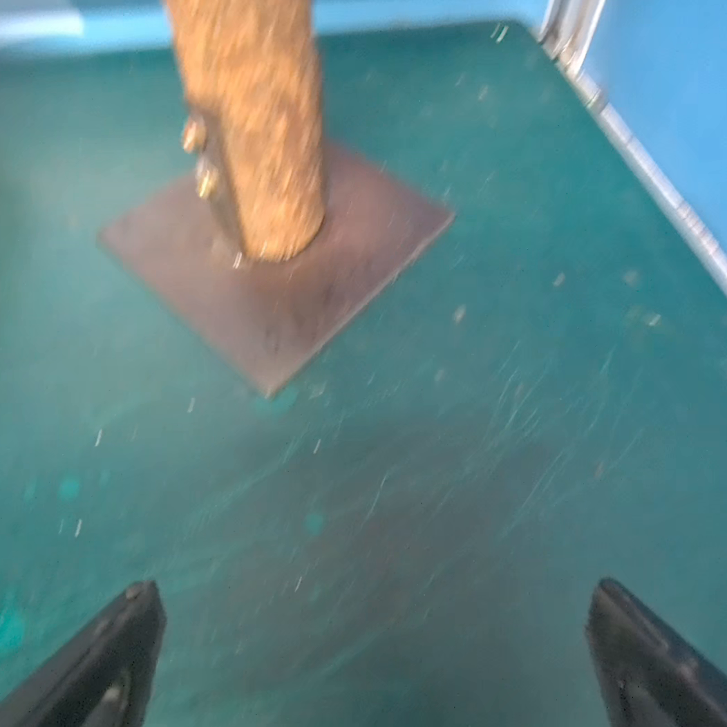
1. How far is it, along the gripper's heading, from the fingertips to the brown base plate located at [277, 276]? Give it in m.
0.181
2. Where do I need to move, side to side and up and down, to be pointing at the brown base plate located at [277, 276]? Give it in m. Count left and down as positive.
+0.049, -0.012
